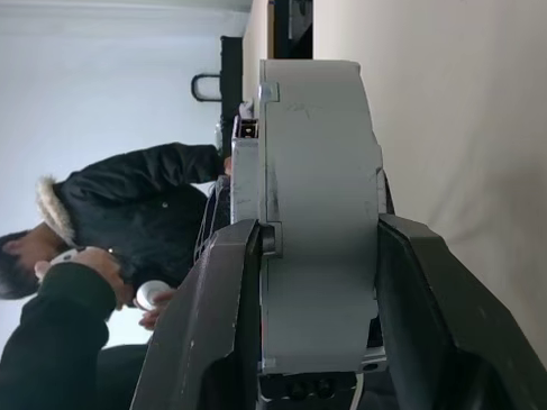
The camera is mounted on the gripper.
camera range to the spot at pixel (x=366, y=213) - 0.094 m.
range the spot at pixel (x=401, y=390) to the spot at pixel (x=289, y=275) - 0.030 m.
the spot at pixel (x=401, y=390) depth value - 0.079 m.
lens-to-spot at pixel (x=274, y=202) distance - 0.093 m.
